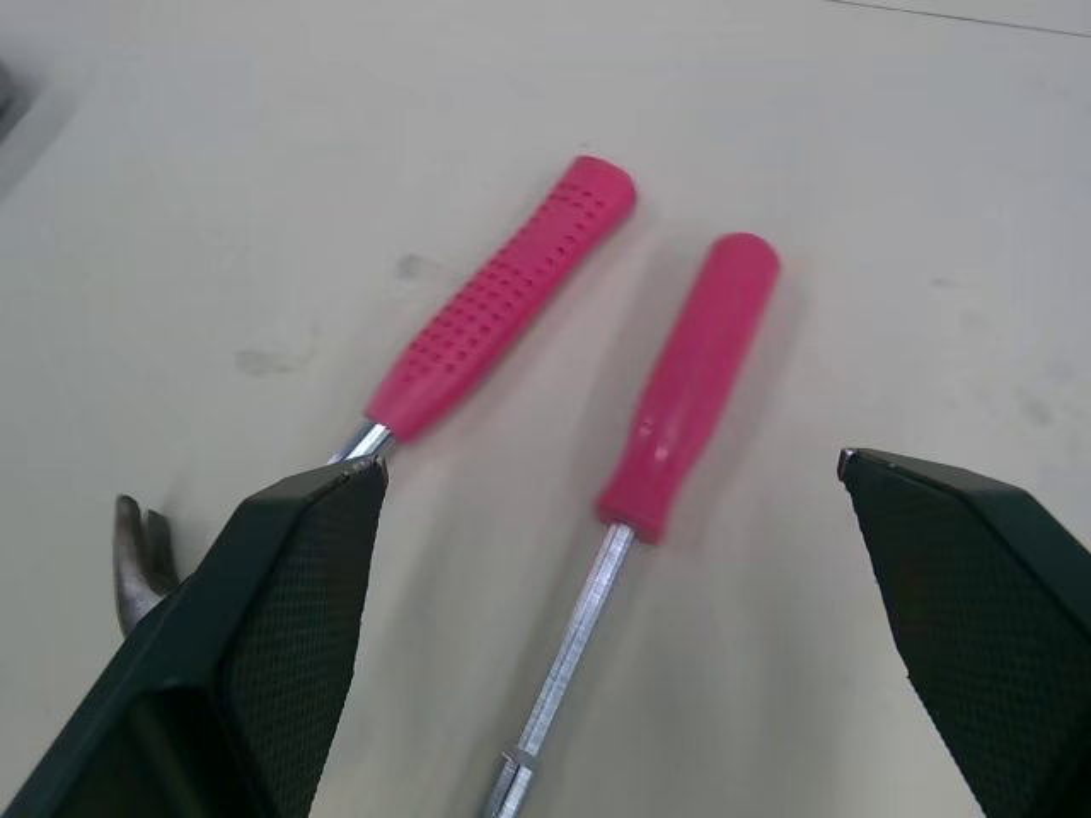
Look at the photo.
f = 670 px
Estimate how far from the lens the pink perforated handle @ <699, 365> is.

15.8 centimeters

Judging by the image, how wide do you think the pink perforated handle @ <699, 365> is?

1.8 centimeters

